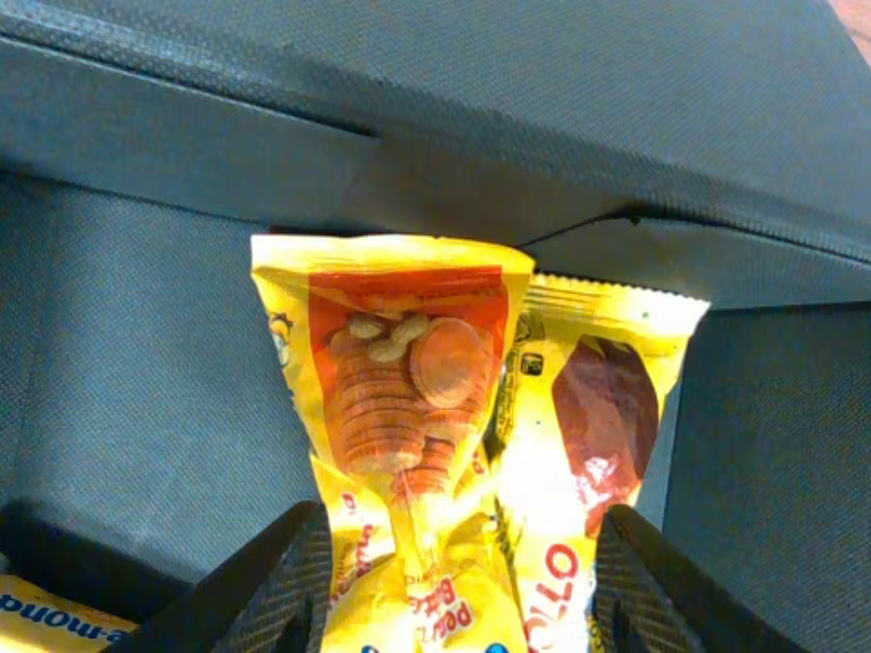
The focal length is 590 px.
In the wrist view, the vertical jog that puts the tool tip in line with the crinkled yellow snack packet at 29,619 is 3 centimetres down.
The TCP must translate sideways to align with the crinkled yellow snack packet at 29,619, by 8 centimetres left.
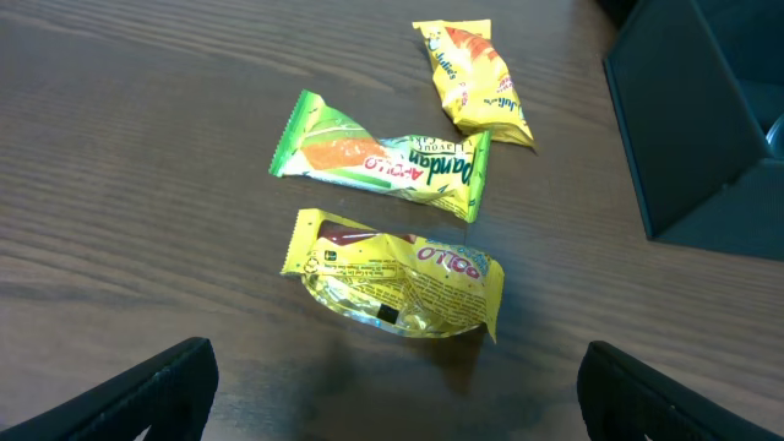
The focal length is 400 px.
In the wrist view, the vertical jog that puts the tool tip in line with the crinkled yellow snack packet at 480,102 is 3 centimetres up.
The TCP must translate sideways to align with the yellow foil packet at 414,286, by 1 centimetre right.
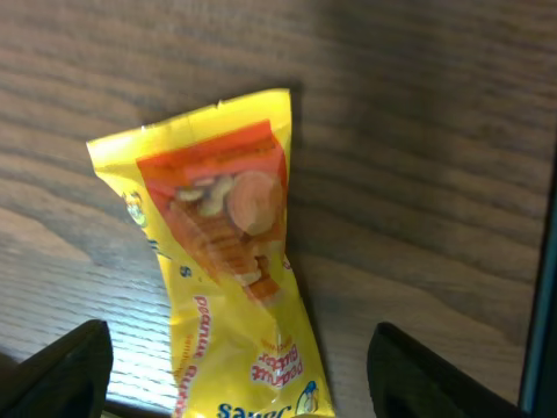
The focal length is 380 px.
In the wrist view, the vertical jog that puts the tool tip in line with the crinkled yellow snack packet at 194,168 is 3 centimetres up.
